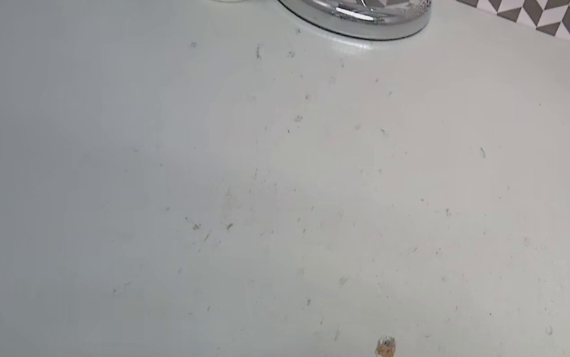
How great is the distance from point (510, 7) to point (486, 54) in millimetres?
101

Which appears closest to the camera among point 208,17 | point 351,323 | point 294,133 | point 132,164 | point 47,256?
point 351,323

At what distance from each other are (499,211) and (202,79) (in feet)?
0.707

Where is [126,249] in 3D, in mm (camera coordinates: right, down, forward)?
(-68, 32, 263)

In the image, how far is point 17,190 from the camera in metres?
0.285

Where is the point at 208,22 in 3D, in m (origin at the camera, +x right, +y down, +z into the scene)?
(-0.051, -0.108, 0.389)

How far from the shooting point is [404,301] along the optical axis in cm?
24.2

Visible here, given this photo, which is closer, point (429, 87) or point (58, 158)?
point (58, 158)

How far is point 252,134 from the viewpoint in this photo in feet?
1.036

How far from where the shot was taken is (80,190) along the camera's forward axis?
0.286 metres

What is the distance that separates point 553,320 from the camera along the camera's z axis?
0.758ft

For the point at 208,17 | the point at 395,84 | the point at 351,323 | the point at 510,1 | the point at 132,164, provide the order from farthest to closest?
the point at 510,1
the point at 208,17
the point at 395,84
the point at 132,164
the point at 351,323

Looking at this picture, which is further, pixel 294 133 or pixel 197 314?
pixel 294 133

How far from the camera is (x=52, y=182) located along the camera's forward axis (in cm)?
28.8

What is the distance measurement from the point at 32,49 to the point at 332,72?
0.573 ft

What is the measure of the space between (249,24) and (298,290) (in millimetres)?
223

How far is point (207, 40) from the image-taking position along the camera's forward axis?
37.5 cm

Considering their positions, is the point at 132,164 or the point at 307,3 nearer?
the point at 132,164

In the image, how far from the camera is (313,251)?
26.1 cm

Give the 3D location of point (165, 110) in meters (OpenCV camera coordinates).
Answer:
(-0.065, -0.038, 0.326)

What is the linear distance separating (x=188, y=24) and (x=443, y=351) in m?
0.286

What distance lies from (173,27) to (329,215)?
0.186 m

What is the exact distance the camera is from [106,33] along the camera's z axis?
371 millimetres
